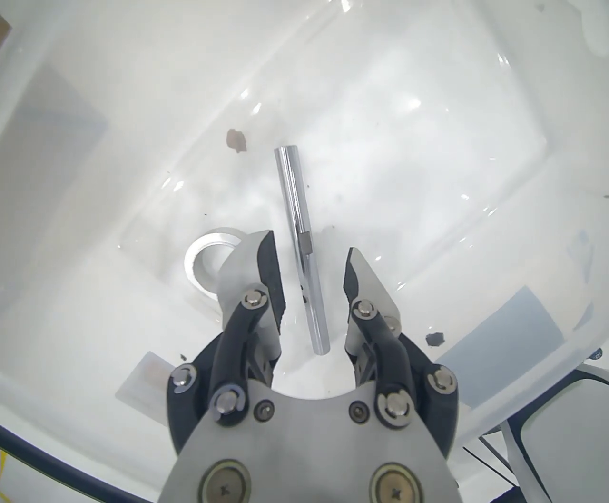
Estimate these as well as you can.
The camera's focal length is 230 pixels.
What depth would a depth sensor at the camera report for pixel x=135, y=188? No need to be exact.
Around 15 cm.
Is pixel x=190, y=400 more than 3 cm from where the picture was taken? Answer yes or no.
Yes.
Where along the depth axis is pixel x=141, y=360, counting from the camera? No need to be exact.
Around 19 cm.
How far off is pixel x=141, y=360 from pixel x=68, y=332? No need to be exact.
Around 6 cm.
How much distance separates the camera from pixel x=68, y=332? No need to be exact.
Around 18 cm.
If I'm looking through this camera, how far away is pixel x=124, y=75? No need to be exact.
Around 13 cm.
Please compare pixel x=103, y=230 and pixel x=135, y=71 and say which is nearer to the camera.
Pixel x=135, y=71.
